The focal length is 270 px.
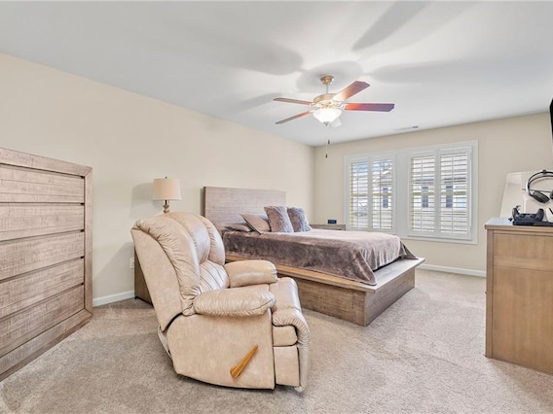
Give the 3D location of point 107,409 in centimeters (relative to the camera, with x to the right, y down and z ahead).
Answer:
(-93, 111, 150)

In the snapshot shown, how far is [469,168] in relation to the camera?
430cm

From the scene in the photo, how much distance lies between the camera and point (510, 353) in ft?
6.34

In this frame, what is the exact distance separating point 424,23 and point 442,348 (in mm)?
2467

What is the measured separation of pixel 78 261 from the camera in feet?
8.20

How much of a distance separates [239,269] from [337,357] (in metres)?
1.02

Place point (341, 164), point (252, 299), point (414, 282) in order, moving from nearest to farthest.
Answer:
point (252, 299)
point (414, 282)
point (341, 164)

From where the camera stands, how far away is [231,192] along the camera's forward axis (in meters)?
4.26

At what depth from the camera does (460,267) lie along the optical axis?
4431mm

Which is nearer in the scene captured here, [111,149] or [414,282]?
[111,149]

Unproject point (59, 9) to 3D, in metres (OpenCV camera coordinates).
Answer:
(-1.47, -1.34, 1.86)

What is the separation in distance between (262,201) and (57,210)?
296 cm

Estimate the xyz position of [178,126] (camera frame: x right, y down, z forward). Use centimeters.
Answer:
(-132, -108, 369)

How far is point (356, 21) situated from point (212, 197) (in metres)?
2.82

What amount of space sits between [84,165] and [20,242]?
0.96 metres

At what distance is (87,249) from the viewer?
259 centimetres

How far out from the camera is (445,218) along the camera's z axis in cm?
453

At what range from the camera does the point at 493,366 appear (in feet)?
6.23

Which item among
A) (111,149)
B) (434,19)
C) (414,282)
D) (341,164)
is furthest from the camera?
(341,164)

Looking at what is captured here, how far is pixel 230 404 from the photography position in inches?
60.6

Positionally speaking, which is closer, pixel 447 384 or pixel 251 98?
pixel 447 384

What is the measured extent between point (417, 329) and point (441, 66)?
8.06 ft

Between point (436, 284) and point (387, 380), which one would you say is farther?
point (436, 284)
